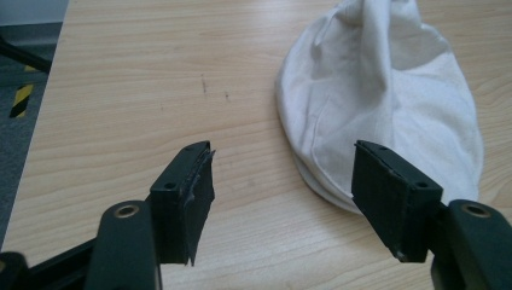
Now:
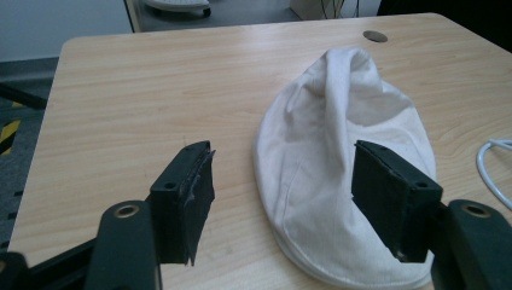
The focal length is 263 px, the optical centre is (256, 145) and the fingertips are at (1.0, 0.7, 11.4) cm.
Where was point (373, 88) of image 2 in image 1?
[411, 22]
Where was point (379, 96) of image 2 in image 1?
[416, 34]
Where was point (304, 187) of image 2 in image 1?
[335, 118]
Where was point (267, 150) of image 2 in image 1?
[292, 86]
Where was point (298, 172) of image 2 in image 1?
[328, 104]
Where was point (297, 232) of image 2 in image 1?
[328, 158]
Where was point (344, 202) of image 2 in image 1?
[386, 121]
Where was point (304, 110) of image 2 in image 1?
[334, 43]
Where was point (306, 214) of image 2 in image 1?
[339, 139]
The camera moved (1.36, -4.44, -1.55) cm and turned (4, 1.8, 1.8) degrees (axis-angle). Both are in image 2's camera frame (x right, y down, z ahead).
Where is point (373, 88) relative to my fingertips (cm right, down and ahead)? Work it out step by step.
Match in image 1: (411, 22)
Lens distortion: small
With the camera's turn undone = (411, 22) rotated by (-4, -1.8, -1.8) degrees = (392, 41)
Disparity in y = 41 - 88 = -47 px
Pixels from centre = 41 - 145 = -104 px
Depth = (focal length * move down - pixels from centre * move ahead) / disparity = (263 * (-4.44) - (-104) * (-1.55)) / (-47) = (-1167.72 - 161.2) / (-47) = -1328.92 / (-47) = 28.3 cm
Right of the camera = (x - centre x) * depth / focal length = (373 - 256) * 28.3 / 263 = 12.6 cm
Down from the camera = (y - centre y) * depth / focal length = (88 - 145) * 28.3 / 263 = -6.1 cm
Offset = (right, down, depth) - fingertips = (12.6, -6.1, 28.3) - (1.0, 0.7, 11.4) = (11.6, -6.8, 16.9) cm
If I closed now, would that point be between the fingertips? no
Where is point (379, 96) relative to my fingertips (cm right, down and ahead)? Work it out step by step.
Match in image 1: (416, 34)
Lens distortion: small
With the camera's turn undone = (416, 34) rotated by (-4, -1.8, -1.8) degrees = (398, 52)
Disparity in y = 52 - 96 = -44 px
Pixels from centre = 52 - 145 = -93 px
Depth = (focal length * move down - pixels from centre * move ahead) / disparity = (263 * (-4.44) - (-93) * (-1.55)) / (-44) = (-1167.72 - 144.15) / (-44) = -1311.87 / (-44) = 29.8 cm
Right of the camera: about 14.1 cm
Down from the camera: about -5.6 cm
Offset = (right, down, depth) - fingertips = (14.1, -5.6, 29.8) - (1.0, 0.7, 11.4) = (13.1, -6.3, 18.4) cm
If I closed now, would that point be between the fingertips? no
